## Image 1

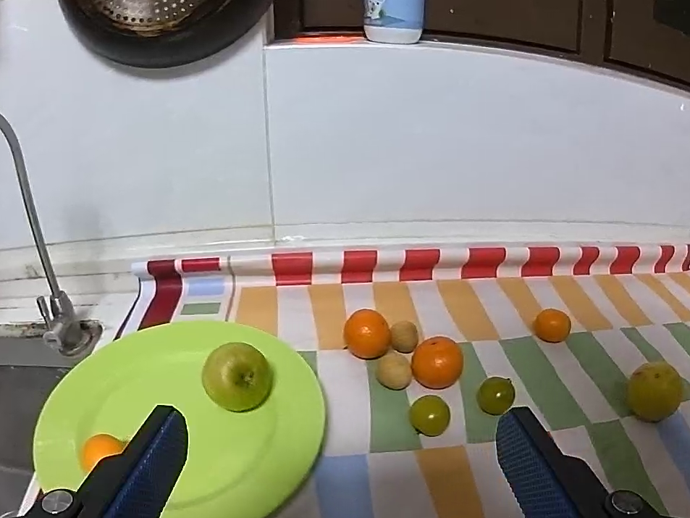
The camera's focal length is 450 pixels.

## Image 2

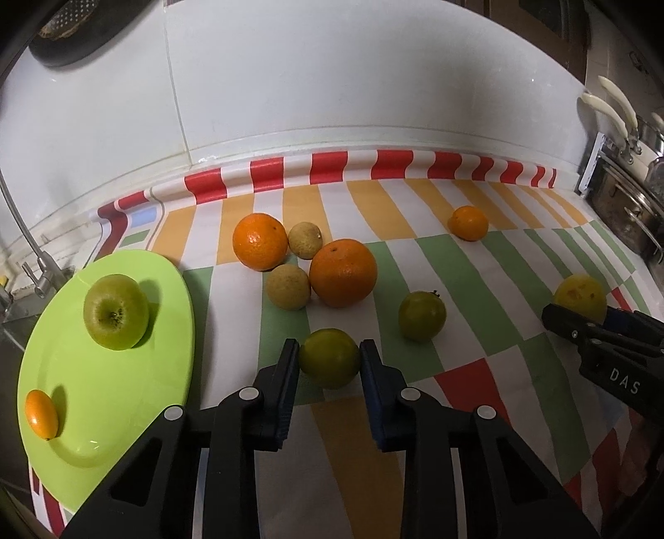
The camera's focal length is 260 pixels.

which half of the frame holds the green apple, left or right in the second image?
Left

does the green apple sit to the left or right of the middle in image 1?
Left

